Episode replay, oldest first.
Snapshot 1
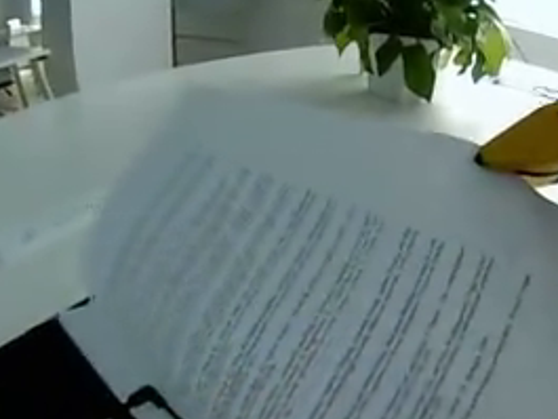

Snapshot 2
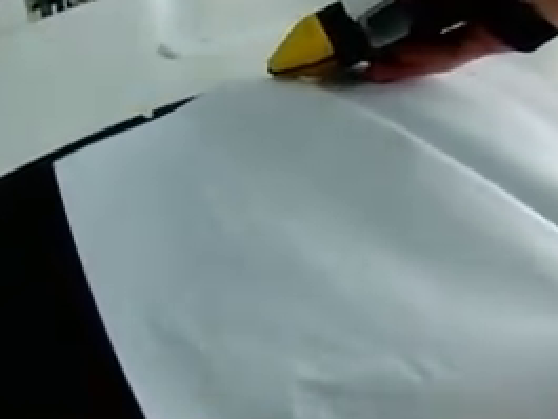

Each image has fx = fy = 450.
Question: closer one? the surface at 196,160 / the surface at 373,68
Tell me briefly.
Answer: I'd say the surface at 196,160.

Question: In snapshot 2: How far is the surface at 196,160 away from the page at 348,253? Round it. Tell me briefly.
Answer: 11 cm

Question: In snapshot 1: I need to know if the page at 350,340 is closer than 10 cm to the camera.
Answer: No.

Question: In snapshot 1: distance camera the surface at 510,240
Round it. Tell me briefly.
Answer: It's 16 cm away.

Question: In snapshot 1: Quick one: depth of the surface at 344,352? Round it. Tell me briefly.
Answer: 17 cm, roughly.

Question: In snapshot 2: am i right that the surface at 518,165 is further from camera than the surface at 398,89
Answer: No.

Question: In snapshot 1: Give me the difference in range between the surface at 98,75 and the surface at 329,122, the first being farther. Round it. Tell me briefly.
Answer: 237 cm.

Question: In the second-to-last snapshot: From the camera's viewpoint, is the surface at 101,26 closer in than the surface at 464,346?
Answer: No.

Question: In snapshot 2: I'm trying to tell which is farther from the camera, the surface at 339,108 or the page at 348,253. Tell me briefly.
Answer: The surface at 339,108, by depth.

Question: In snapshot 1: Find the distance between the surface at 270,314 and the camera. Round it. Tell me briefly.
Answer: It's roughly 20 cm from the lens.

